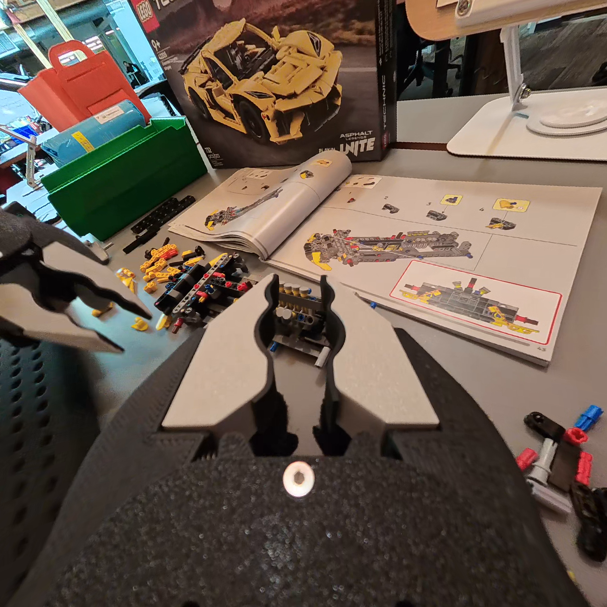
Input: Check if pixel 539,88 is closer to camera than pixel 229,403.
Output: nope
Input: I need to know which is nearer the camera, pixel 490,261 or pixel 289,138. Answer in a sentence.
Output: Pixel 490,261 sits closer.
Input: how far away is pixel 303,277 from the camera in this shot
Tell me briefly.
Output: About 0.273 m from the camera.
Input: Could you check if pixel 515,76 is closer to the camera than 0.18 m?
Output: nope
Input: How far from the camera would you say pixel 482,381 is? Tell me briefly.
Output: 0.164 m.
